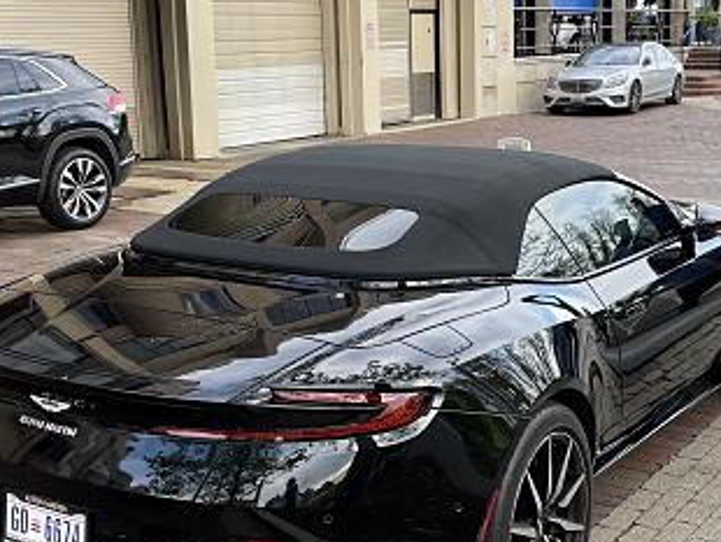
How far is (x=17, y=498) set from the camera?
10.6 feet

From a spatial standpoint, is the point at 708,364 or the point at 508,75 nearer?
the point at 708,364

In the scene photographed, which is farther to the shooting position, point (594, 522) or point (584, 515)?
point (594, 522)

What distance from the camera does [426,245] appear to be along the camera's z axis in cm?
378

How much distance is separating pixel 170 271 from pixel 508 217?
3.89 ft

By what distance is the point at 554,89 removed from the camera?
82.2 feet

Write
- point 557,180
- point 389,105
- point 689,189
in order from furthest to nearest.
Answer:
1. point 389,105
2. point 689,189
3. point 557,180

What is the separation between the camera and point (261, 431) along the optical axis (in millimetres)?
2902

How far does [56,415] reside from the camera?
3116 mm

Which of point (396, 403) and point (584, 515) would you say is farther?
point (584, 515)

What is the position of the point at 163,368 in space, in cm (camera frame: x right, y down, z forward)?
(-52, 26, 304)

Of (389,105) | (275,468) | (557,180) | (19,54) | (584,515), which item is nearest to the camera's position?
(275,468)

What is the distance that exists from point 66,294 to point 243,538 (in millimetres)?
1250

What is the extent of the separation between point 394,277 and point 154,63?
47.8 feet

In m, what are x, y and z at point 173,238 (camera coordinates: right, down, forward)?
(-0.69, -0.12, 4.19)

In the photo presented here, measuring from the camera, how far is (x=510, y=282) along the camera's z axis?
3763 millimetres

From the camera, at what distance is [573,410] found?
370cm

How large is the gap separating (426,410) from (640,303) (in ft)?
4.94

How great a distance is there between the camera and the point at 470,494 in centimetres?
310

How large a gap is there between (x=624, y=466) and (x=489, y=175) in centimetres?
155

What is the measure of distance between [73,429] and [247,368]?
0.51 meters

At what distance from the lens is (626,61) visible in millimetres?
25118

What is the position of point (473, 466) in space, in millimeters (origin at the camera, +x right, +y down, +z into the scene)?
(307, 531, 3117)
